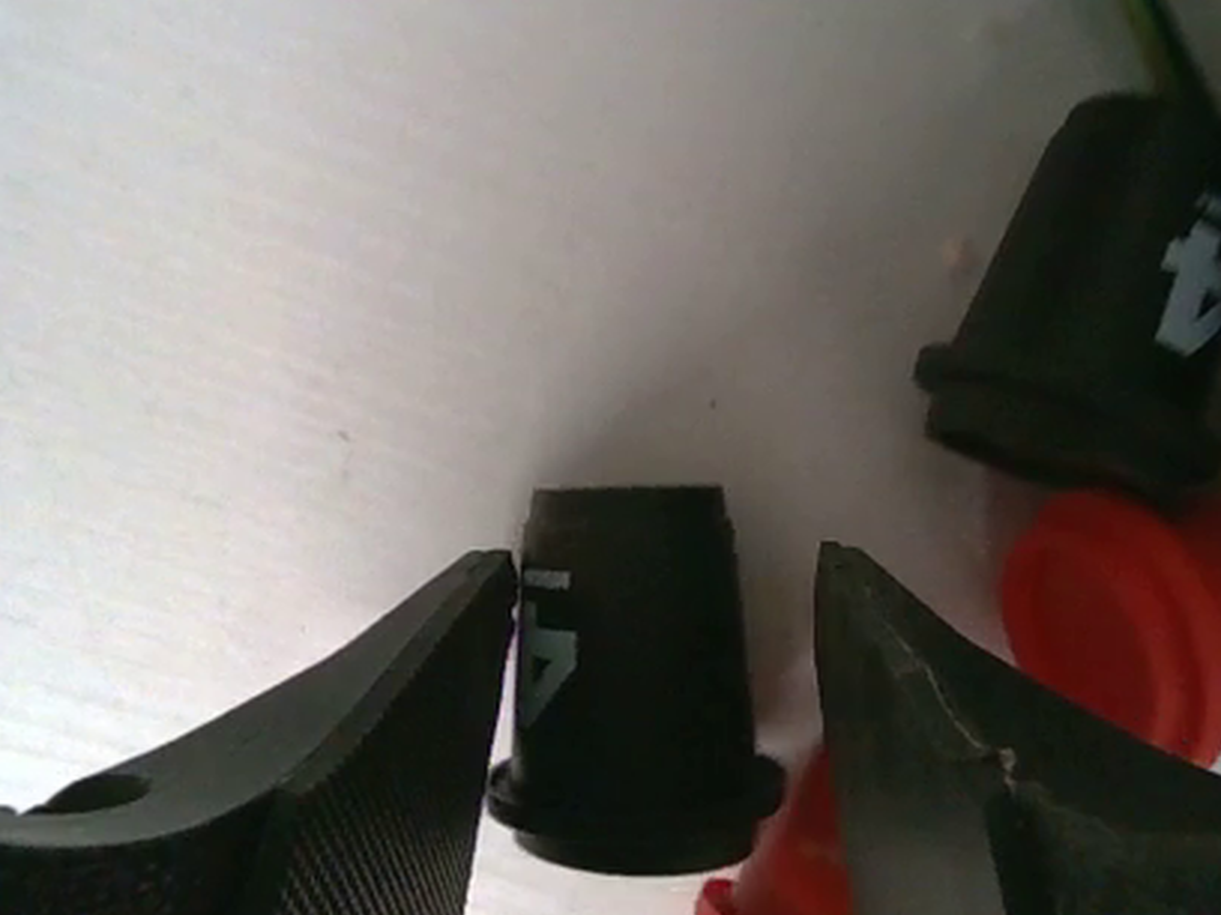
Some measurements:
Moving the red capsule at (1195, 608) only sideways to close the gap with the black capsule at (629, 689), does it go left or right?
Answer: left
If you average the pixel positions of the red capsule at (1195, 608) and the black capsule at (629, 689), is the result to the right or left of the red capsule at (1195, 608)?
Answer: left
